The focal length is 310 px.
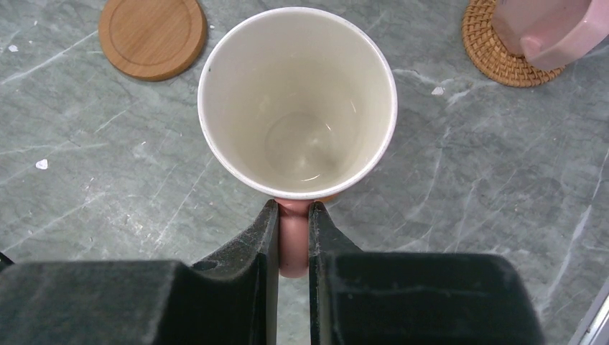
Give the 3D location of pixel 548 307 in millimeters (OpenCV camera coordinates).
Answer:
(188, 107, 243)

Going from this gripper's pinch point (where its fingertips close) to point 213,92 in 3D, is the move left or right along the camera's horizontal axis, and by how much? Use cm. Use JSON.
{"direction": "left", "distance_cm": 3.5}

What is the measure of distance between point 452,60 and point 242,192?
0.210 metres

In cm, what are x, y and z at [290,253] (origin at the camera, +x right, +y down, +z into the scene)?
(-0.9, 3.6, 13.5)

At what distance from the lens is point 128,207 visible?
25.0cm

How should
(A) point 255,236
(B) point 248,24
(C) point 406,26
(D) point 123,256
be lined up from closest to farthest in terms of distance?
1. (A) point 255,236
2. (B) point 248,24
3. (D) point 123,256
4. (C) point 406,26

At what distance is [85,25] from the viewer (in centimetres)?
26.8

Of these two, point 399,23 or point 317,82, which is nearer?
point 317,82

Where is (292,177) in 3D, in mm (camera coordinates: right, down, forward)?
(-12, 5, 217)

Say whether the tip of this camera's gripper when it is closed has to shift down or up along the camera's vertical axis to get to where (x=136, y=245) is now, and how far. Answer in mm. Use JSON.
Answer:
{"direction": "down", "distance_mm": 41}

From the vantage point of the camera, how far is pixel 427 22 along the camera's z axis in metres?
0.270

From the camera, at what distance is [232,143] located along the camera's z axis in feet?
0.470

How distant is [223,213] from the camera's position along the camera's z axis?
250mm

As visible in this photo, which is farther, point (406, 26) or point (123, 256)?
point (406, 26)

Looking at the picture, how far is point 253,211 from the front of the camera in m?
0.250

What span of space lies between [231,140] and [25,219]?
0.227 m

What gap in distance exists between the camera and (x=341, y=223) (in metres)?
0.250

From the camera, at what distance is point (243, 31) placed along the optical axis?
13.0cm

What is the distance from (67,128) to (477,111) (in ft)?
1.130

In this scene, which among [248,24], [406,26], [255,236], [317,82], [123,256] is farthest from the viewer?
[406,26]

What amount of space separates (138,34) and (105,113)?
0.072 metres

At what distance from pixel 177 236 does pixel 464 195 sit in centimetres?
23.4

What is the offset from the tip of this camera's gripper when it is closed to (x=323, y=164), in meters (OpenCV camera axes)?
(0.015, -0.023, 0.070)

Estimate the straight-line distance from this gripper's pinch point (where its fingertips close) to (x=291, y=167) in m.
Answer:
0.072

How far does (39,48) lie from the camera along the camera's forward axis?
0.266 meters

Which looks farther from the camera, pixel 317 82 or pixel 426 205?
pixel 426 205

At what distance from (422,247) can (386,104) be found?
157mm
